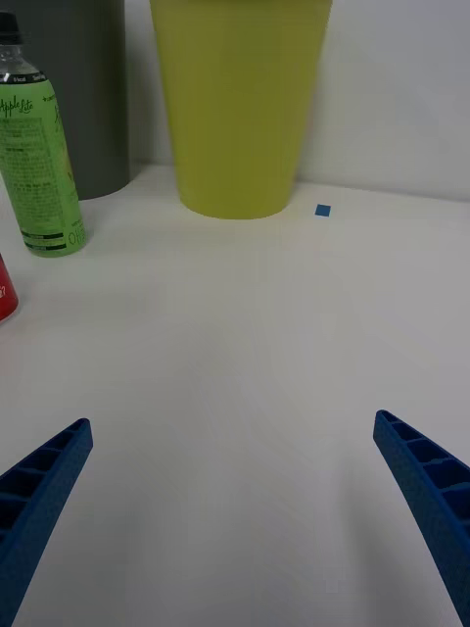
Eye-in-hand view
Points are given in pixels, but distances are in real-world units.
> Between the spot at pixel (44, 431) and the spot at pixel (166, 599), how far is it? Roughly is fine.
5 in.
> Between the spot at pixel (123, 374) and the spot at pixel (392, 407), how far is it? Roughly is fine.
8 in.
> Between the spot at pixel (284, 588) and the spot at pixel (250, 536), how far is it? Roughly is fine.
1 in.
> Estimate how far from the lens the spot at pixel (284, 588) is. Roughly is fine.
7 in.
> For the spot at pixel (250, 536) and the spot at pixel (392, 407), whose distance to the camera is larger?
The spot at pixel (392, 407).
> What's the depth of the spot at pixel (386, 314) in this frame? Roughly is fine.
14 in.
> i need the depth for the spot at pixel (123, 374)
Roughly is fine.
11 in.
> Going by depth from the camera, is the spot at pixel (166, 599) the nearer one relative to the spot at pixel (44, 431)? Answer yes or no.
Yes.
